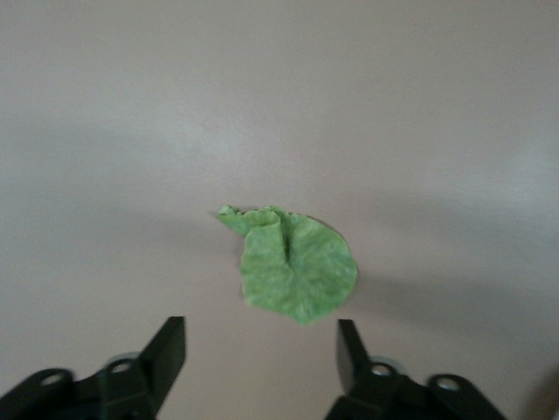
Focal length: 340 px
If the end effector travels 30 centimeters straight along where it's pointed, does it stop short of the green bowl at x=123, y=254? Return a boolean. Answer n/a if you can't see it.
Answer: n/a
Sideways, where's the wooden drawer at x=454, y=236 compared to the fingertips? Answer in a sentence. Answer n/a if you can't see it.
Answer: n/a
